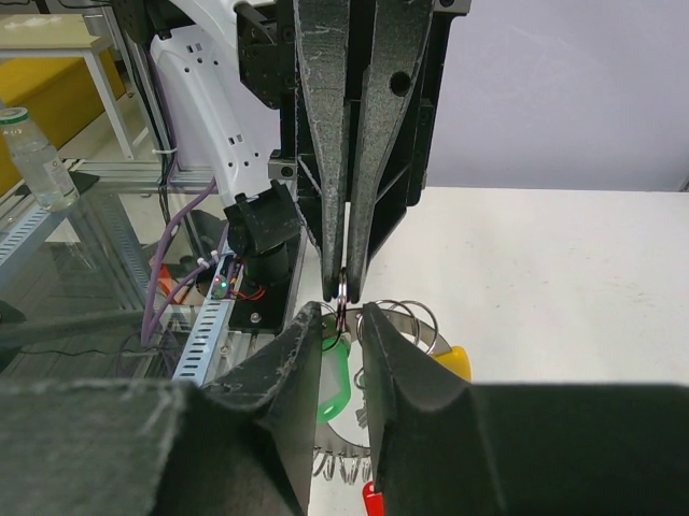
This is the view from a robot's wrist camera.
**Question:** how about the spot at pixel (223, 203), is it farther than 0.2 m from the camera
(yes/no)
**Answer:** Yes.

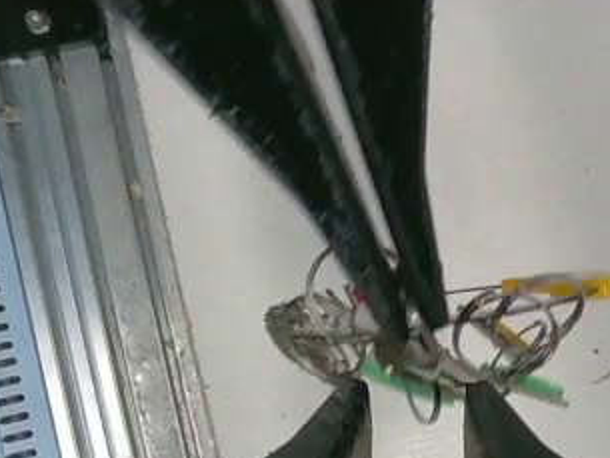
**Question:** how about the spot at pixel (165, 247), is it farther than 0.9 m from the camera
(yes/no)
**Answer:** No.

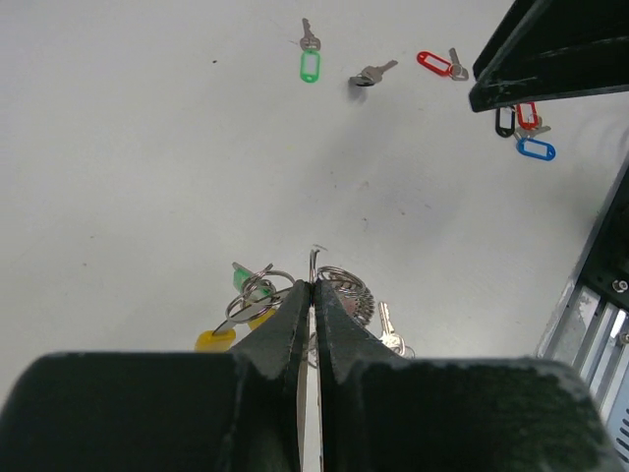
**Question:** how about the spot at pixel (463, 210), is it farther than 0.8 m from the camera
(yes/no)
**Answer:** No.

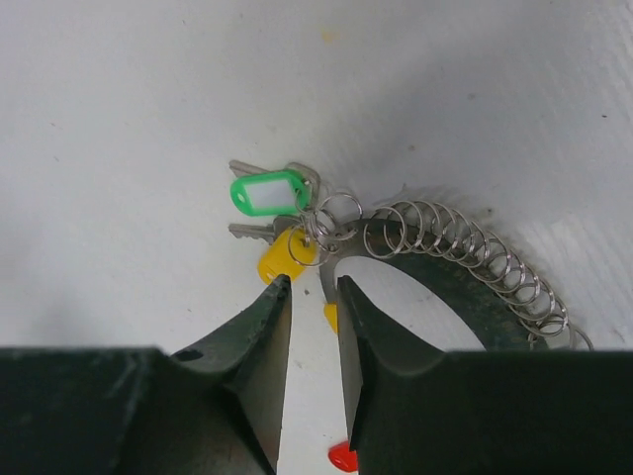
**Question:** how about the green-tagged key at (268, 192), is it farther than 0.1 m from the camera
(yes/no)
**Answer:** Yes.

